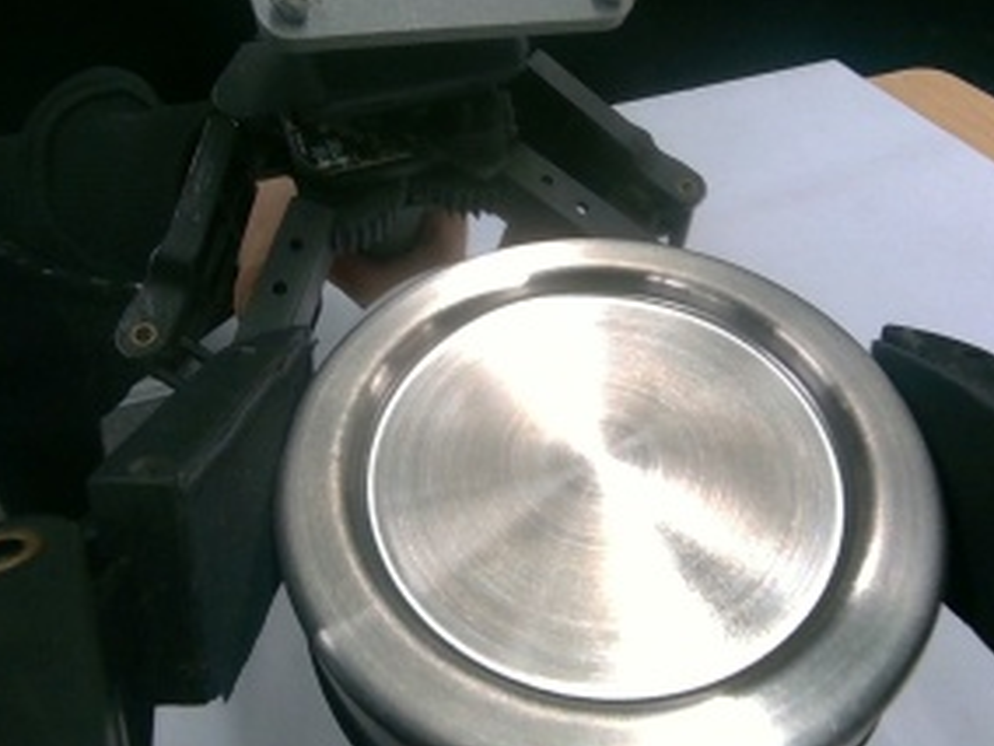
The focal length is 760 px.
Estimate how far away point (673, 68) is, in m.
0.984
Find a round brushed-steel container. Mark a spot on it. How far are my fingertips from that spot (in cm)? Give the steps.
Where the fingertips would meet: pixel (583, 372), depth ≈ 11.2 cm
Round brushed-steel container: pixel (610, 513), depth ≈ 7.6 cm
Forward = object depth − fingertip depth = 7.6 − 11.2 = -3.6 cm
Right of the fingertips ≈ 0.0 cm
Down from the fingertips ≈ 1.2 cm
Straight-line distance = √(forward² + right² + down²) = √((-3.6)² + 0.0² + 1.2²) = 3.8 cm
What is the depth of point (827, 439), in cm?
8.1
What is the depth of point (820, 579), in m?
0.071
